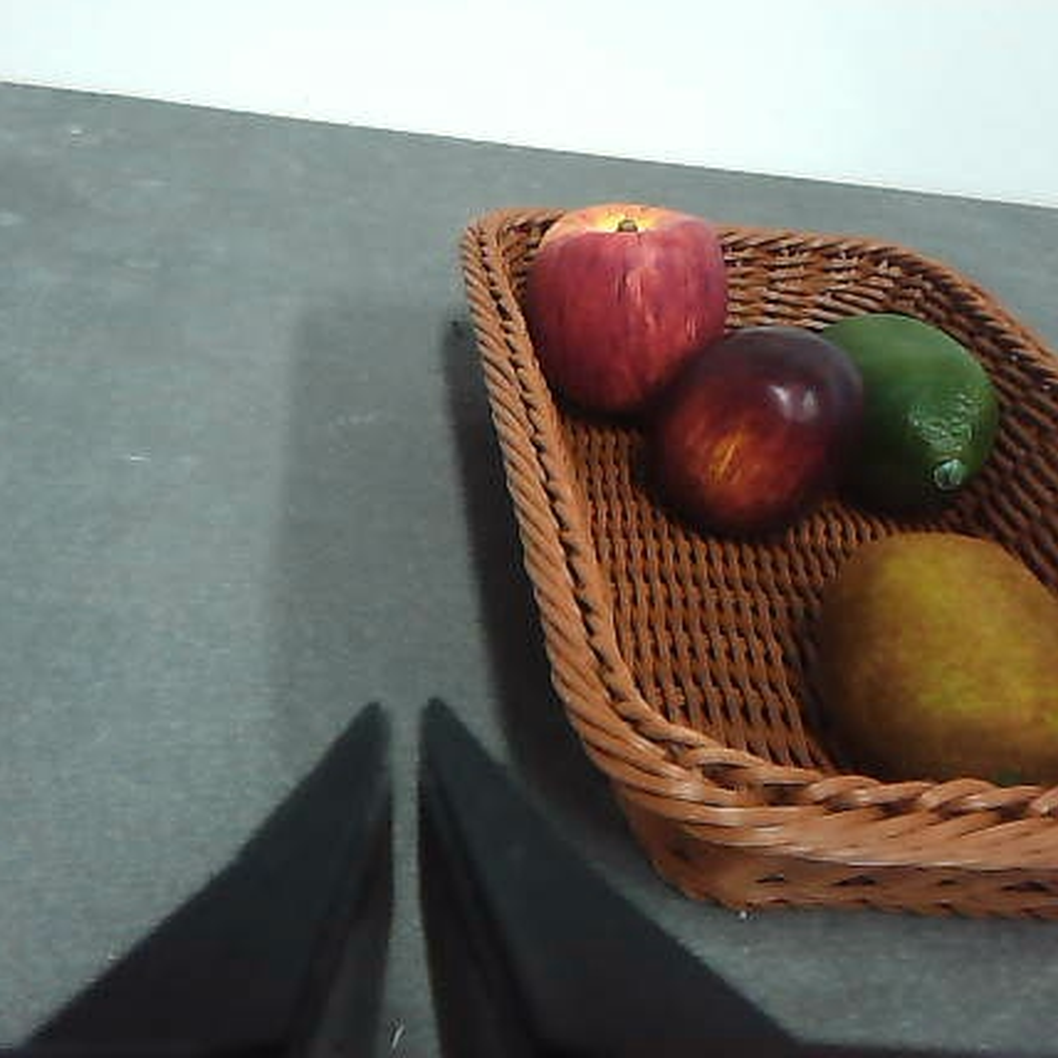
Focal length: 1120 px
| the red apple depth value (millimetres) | 369 |
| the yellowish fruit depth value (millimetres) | 260 |
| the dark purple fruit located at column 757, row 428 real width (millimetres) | 68 |
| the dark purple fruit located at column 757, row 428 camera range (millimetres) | 325 |
